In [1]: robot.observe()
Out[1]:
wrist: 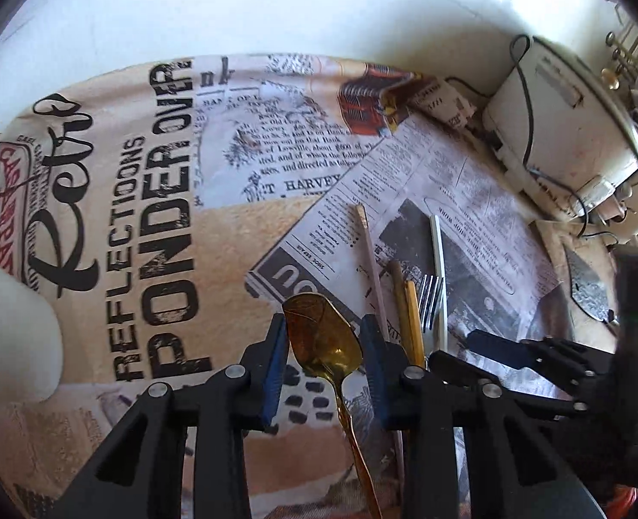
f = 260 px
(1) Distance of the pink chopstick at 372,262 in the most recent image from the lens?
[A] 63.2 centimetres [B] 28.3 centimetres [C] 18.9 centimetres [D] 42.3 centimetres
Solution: C
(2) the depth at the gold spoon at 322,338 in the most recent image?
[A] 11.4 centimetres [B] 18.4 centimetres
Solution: A
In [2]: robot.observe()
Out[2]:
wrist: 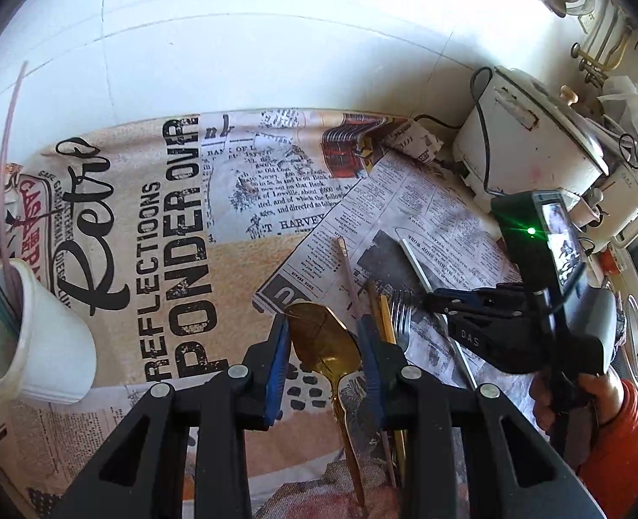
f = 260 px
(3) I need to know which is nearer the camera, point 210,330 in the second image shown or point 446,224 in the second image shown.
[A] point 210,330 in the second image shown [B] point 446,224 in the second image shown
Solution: A
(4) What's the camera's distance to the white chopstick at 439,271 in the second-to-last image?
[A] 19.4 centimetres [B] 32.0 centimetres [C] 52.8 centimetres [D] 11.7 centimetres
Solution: A
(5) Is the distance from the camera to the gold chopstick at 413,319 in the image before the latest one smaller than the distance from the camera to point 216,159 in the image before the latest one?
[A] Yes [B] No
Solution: A
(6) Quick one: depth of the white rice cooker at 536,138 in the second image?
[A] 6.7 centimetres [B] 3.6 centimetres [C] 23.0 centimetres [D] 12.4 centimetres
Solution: C
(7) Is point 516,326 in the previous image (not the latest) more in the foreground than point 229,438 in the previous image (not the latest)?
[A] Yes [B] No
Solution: B
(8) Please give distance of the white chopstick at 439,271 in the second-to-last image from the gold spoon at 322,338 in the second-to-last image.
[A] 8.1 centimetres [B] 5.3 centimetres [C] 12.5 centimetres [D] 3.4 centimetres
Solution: C
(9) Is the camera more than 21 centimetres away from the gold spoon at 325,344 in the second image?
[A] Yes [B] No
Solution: B
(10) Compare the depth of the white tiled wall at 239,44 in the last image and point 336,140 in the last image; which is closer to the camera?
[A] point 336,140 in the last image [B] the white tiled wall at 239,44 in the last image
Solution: B
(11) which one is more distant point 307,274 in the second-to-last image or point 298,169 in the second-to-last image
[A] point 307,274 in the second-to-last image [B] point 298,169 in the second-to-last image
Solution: B
